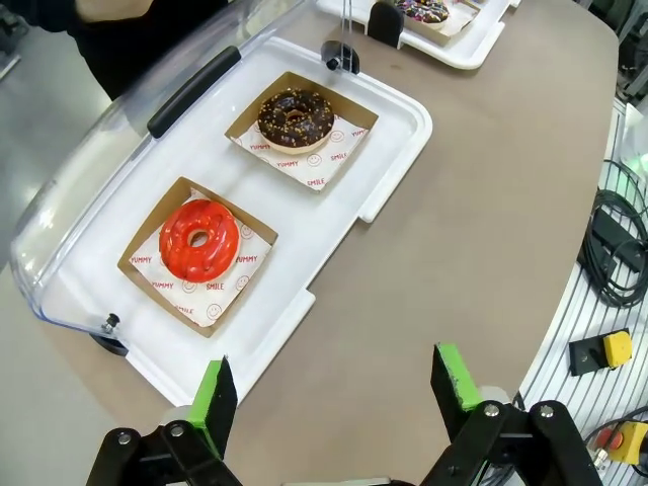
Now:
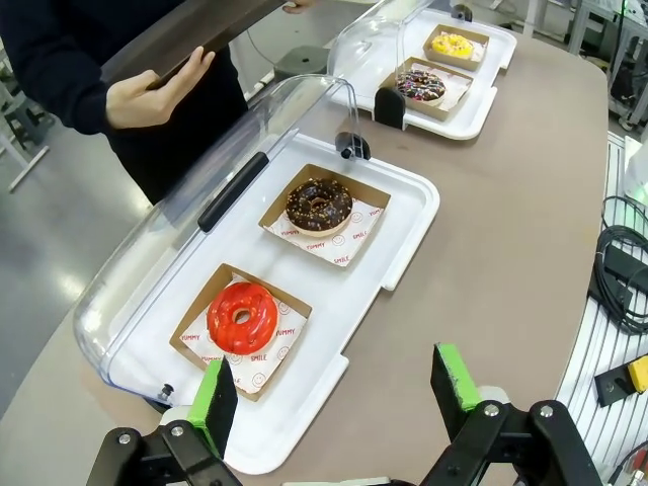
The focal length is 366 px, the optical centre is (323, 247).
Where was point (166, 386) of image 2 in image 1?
[111, 316]
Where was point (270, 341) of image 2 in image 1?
[229, 269]
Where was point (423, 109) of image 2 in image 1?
[422, 31]
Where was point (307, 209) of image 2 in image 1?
[281, 121]
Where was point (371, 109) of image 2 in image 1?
[364, 23]
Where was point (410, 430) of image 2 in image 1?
[376, 381]
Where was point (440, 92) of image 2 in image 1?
[443, 17]
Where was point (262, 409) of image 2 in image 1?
[216, 345]
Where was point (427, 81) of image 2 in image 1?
[430, 3]
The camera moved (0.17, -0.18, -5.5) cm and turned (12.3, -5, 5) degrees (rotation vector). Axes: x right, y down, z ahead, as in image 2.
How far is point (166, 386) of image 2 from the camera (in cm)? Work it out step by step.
Match in image 1: (111, 316)
Lens distortion: too large to triangulate
Depth ≈ 38.5 cm
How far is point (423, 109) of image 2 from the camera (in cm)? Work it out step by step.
Match in image 1: (422, 31)
Lens distortion: too large to triangulate
Depth ≈ 59.5 cm
